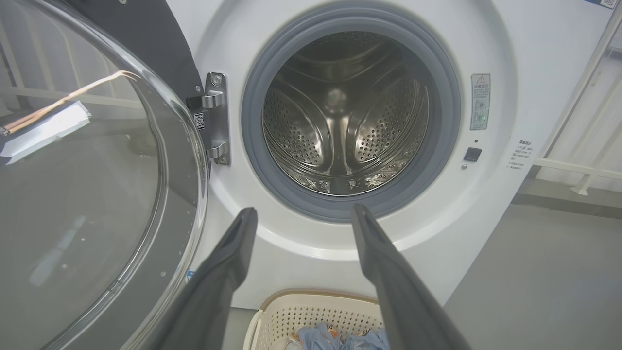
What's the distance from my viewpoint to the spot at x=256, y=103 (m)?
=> The spot at x=256, y=103 sits about 0.334 m away.
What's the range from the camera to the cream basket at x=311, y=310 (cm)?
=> 49.8 cm from the camera.
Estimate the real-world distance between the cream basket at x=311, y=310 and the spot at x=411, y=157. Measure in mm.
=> Just about 366 mm.
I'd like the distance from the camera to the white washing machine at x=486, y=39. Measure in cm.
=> Approximately 28.9 cm.
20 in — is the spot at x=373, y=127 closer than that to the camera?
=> Nope.
